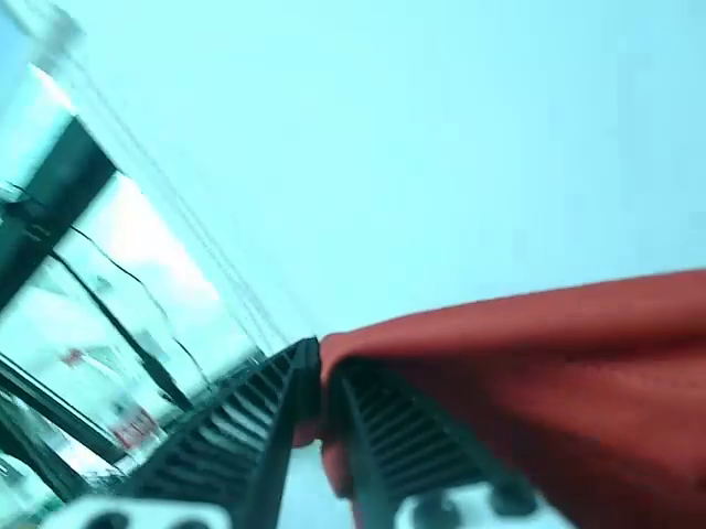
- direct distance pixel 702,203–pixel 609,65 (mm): 161
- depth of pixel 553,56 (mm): 486
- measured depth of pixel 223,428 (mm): 95
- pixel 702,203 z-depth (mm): 483
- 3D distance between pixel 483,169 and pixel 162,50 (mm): 384
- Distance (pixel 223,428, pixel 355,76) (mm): 498
